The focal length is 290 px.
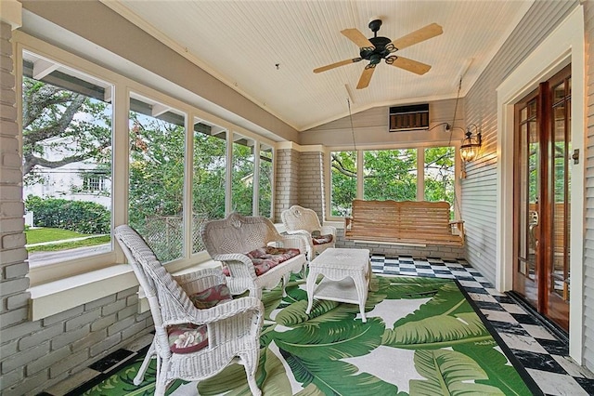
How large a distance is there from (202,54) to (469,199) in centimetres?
467

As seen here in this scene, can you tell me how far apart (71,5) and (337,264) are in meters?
2.91

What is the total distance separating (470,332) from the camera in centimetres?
248

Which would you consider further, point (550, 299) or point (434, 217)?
point (434, 217)

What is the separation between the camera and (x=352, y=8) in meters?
2.83

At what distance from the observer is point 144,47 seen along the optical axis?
98.4 inches

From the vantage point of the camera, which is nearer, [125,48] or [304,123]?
[125,48]

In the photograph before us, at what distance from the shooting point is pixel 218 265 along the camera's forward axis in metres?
3.35

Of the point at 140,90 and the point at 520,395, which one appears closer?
the point at 520,395

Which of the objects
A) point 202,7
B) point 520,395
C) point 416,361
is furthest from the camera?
point 202,7

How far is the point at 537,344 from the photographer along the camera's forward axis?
7.50ft

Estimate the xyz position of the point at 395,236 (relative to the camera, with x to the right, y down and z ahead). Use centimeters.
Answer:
(162, 63, 471)

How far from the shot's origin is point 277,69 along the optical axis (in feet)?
12.4

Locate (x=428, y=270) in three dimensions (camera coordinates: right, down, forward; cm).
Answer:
(215, 118, 470)

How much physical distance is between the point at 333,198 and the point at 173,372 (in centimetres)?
519

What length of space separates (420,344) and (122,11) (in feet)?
11.6

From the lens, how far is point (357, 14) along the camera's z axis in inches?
115

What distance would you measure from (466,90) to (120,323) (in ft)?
19.9

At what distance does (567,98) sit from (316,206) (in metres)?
4.36

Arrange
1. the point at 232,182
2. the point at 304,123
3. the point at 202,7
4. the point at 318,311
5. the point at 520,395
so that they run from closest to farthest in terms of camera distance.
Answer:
1. the point at 520,395
2. the point at 202,7
3. the point at 318,311
4. the point at 232,182
5. the point at 304,123

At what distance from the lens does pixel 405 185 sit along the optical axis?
5848 millimetres

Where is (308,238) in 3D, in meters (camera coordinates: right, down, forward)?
(0.17, 0.60, 4.24)

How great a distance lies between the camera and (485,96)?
4145mm
